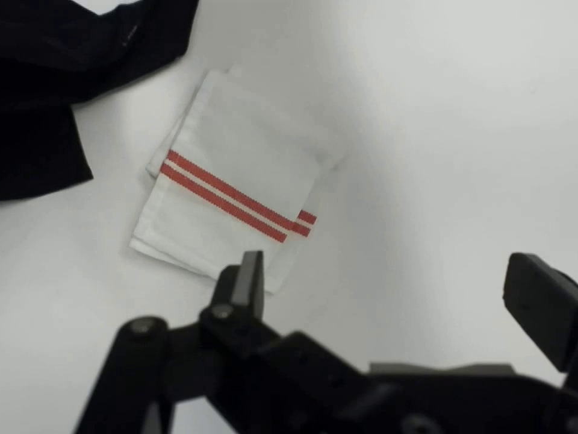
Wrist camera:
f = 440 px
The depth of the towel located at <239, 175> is 18 inches.
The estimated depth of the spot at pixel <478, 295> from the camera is 20 inches.
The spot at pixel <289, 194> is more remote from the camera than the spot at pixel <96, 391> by 15 inches.
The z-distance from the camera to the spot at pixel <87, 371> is 18 inches.
